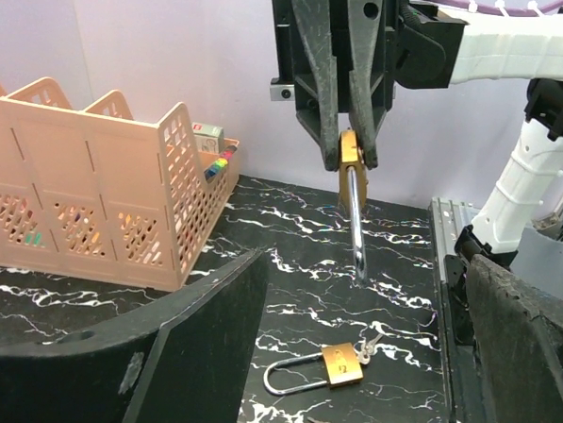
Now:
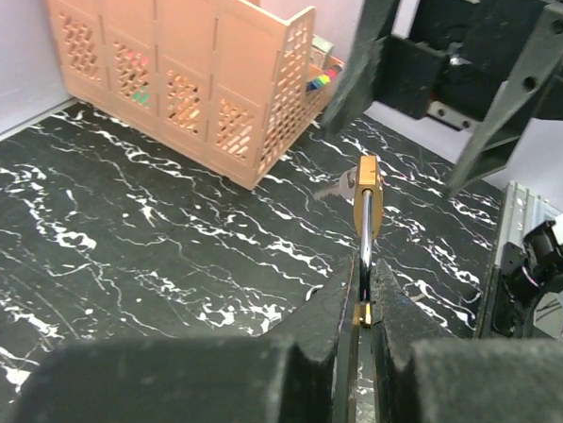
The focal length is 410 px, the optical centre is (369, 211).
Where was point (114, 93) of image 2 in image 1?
[4, 244]
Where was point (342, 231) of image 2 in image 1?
[284, 301]
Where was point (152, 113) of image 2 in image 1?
[51, 250]
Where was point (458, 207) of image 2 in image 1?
[390, 238]
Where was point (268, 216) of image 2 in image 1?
hidden
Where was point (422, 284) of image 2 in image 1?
[377, 325]
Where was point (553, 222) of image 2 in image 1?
[470, 226]
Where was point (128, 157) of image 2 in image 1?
[36, 303]
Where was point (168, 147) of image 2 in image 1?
[79, 278]
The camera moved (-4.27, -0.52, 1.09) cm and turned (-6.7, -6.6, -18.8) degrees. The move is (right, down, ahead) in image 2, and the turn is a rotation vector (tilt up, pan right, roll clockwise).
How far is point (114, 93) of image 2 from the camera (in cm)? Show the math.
Same point in image 1: (4, 244)
Lens distortion: too large to triangulate
Depth by eye ≈ 59.4 cm
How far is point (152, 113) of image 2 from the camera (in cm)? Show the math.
Same point in image 1: (51, 250)
Lens distortion: too large to triangulate
Depth by eye ≈ 59.3 cm
